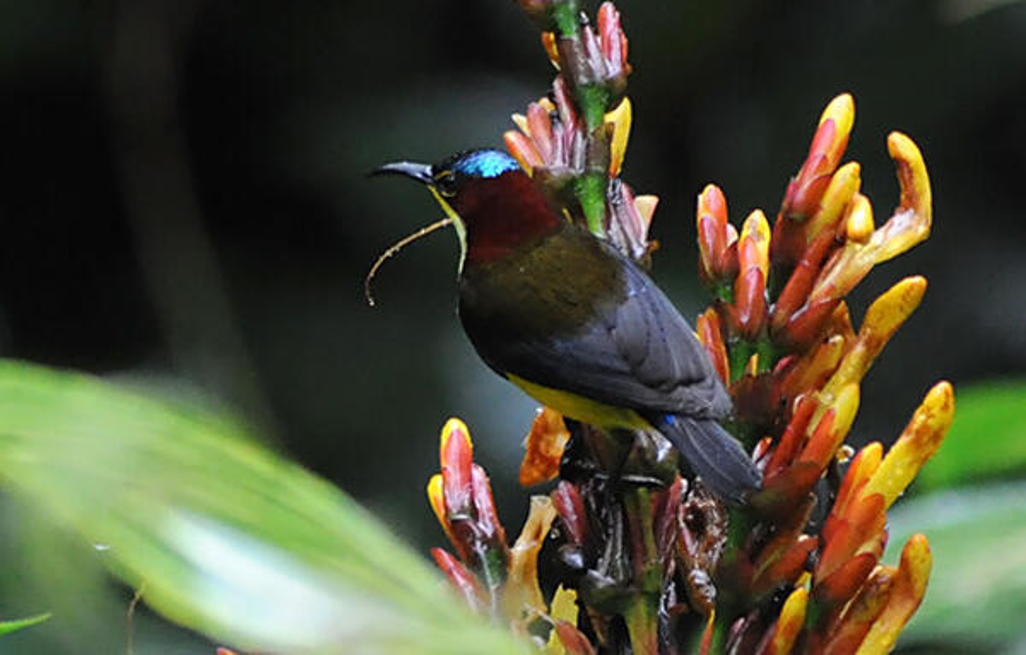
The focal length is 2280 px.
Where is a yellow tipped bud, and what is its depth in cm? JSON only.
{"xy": [913, 443], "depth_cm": 39.9}
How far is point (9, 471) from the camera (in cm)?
22.2
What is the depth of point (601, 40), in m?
0.408
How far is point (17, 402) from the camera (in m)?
0.231
